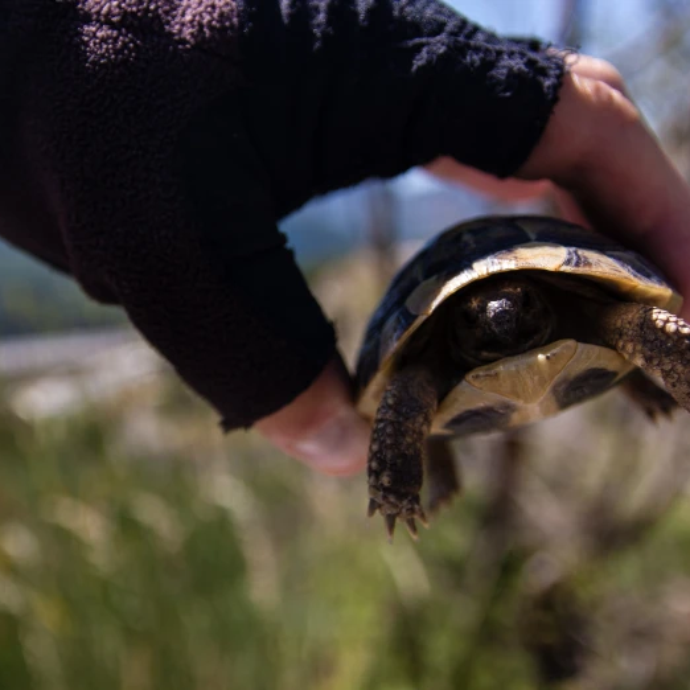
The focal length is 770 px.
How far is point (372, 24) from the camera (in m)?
0.162
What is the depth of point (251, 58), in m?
0.153
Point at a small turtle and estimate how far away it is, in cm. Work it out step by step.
Position in the image: (524, 348)
Opposite edges: (357, 380), (682, 320)
Size in pixels = √((682 − 357)² + (380 − 320)²) = 330 px
True size ≈ 7.6 cm
Distance from the camera = focal length × true size / size in pixels = 770 × 7.6 / 330 = 17.7 cm
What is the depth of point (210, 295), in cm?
15.6
